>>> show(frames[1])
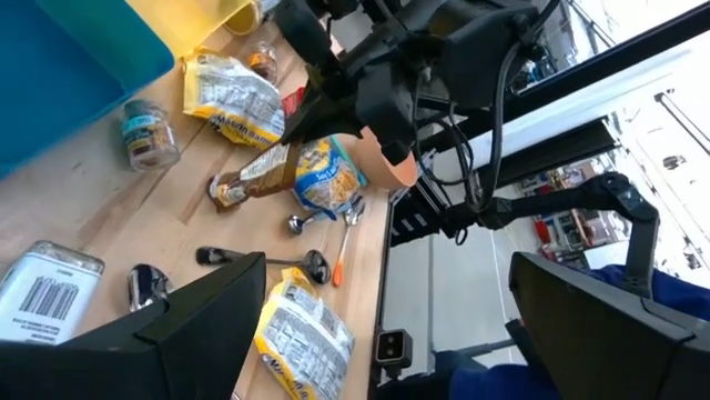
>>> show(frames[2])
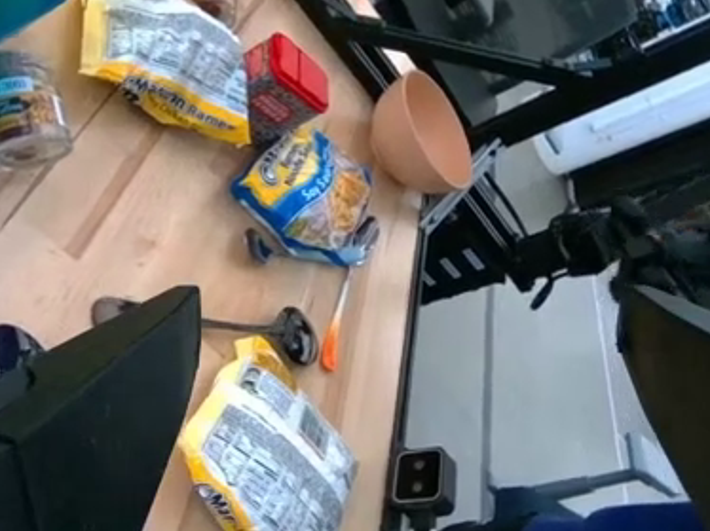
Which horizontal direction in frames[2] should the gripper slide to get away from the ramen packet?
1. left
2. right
2
